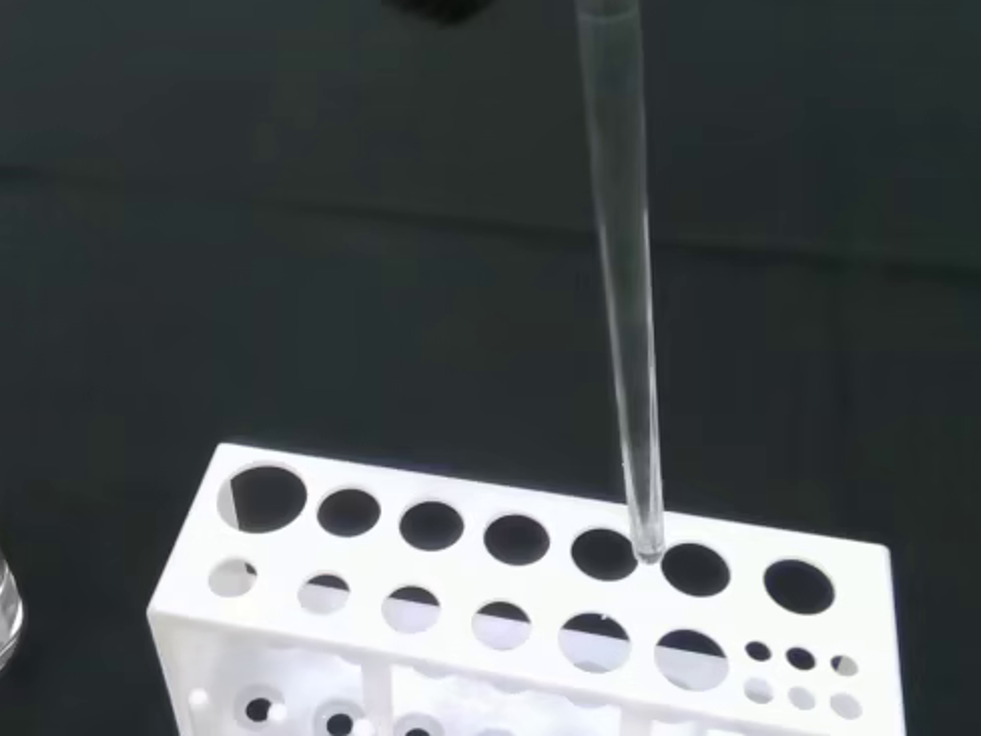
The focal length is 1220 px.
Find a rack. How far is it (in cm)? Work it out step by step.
Location: (522, 576)
Edge pixels: (155, 589), (893, 589)
Size in pixels = 893 - 155 = 738 px
Physical size ≈ 23.4 cm
Distance = focal length · physical size / size in pixels = 1220 · 23.4 / 738 = 38.7 cm
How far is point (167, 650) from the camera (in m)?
0.407
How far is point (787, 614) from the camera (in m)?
0.385
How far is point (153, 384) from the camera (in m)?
0.589
